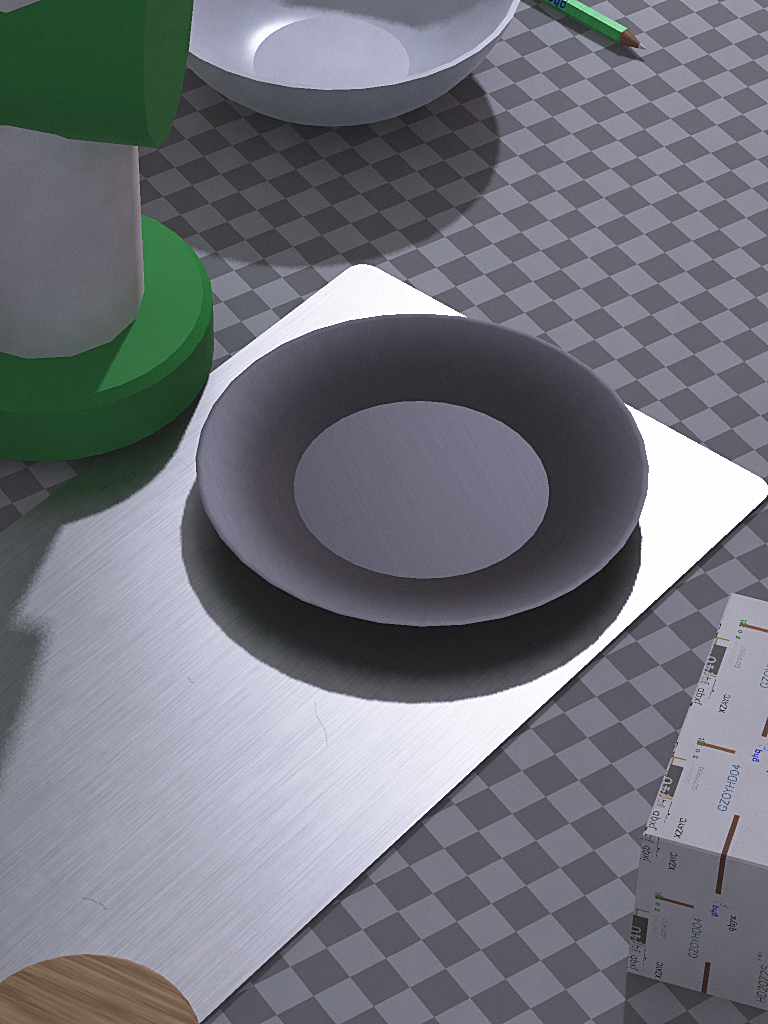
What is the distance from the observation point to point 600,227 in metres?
1.456

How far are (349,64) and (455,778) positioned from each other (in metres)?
0.452

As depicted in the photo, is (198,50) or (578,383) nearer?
(578,383)

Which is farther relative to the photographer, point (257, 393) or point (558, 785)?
point (257, 393)

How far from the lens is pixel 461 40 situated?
152.8 centimetres

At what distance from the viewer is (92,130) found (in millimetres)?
1234

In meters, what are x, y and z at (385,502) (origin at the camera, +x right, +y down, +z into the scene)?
(0.001, -0.004, 1.315)

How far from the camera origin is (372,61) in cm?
153.6

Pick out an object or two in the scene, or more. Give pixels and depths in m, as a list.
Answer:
- plate [422, 469]: 1.330 m

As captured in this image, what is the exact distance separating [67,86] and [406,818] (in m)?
0.305

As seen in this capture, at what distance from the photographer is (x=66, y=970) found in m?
1.000

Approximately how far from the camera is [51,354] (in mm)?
1328

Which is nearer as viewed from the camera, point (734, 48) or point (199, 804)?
point (199, 804)

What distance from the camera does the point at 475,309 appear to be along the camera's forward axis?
1.413m

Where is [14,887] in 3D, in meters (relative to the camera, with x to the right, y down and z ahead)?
(-0.136, 0.138, 1.173)

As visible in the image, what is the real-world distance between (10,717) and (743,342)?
37.8 cm

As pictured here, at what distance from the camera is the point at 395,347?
1.370 metres

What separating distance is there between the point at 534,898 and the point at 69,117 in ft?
1.136
